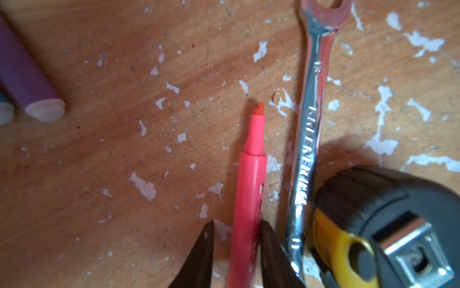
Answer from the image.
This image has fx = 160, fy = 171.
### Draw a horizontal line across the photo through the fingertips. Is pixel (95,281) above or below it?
below

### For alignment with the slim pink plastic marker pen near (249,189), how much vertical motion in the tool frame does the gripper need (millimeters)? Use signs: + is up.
+28

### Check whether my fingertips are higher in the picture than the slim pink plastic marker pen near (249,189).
no

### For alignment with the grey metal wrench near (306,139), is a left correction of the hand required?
no

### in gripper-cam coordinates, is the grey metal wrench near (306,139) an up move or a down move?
up

